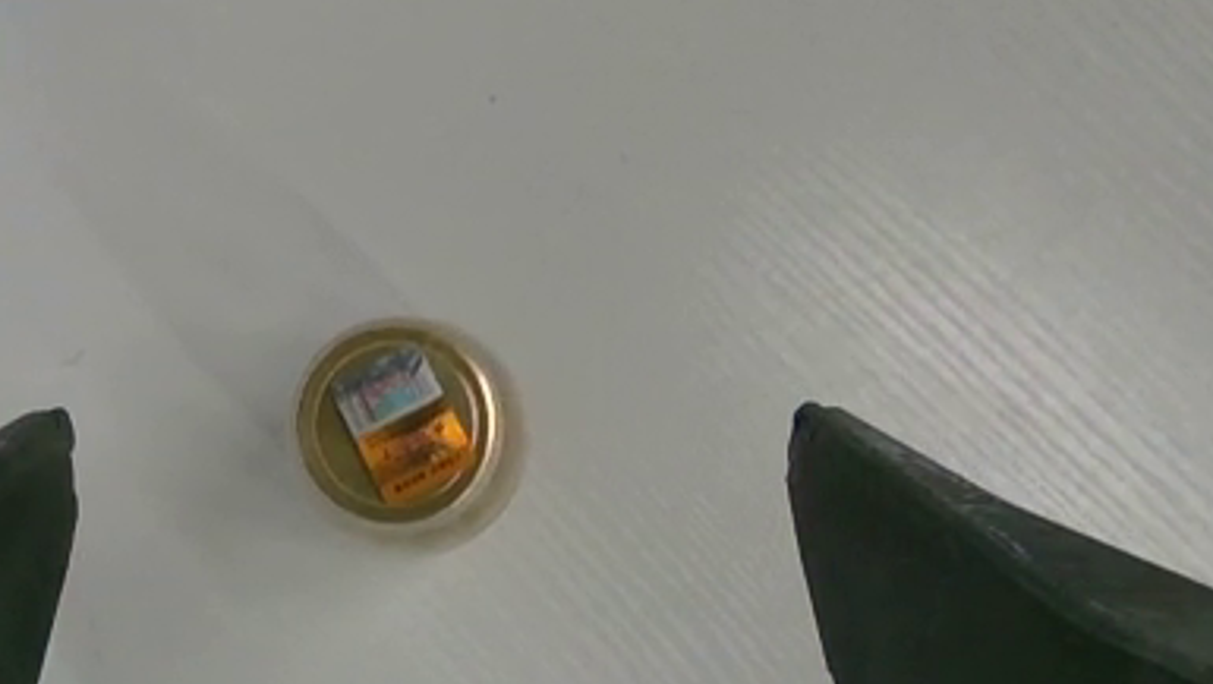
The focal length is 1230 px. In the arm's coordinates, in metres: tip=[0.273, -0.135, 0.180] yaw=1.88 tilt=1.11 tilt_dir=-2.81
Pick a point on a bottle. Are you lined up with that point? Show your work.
Bottle: pixel (411, 430)
Going straight down, the gripper lands at: (458, 480)
Gap right in the image ≈ -0.009 m
Gap up in the image ≈ 0.009 m
Image right, in the arm's axes = (cos(yaw), sin(yaw)) = (cos(1.88), sin(1.88)) = (-0.304, 0.953)
Image up, in the arm's axes = (-sin(yaw), cos(yaw)) = (-0.953, -0.304)
Move = gap right * image right + gap up * image up = -0.009 * (-0.304, 0.953) + 0.009 * (-0.953, -0.304) = (-0.006, -0.011) m
Target = tip + move = (0.273, -0.135) + (-0.006, -0.011) = (0.267, -0.146) m
Distance to move = sqrt((-0.006)^2 + (-0.011)^2) = 0.013 m
Lined up (within 0.02 m)? 0.013 < 0.02, so yes
